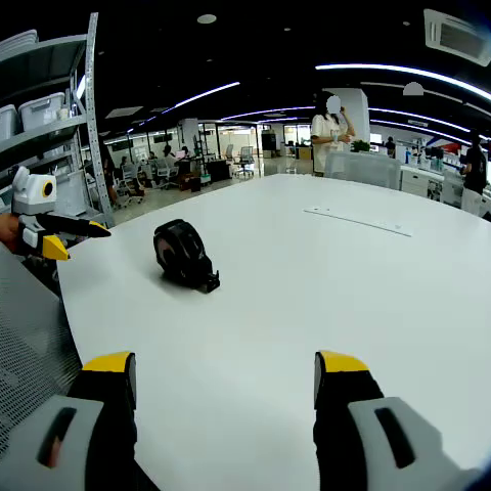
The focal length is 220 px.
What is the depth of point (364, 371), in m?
0.071
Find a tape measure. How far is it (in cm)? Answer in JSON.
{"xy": [184, 255], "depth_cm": 27.7}
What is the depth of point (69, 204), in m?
0.955
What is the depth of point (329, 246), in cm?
36.1
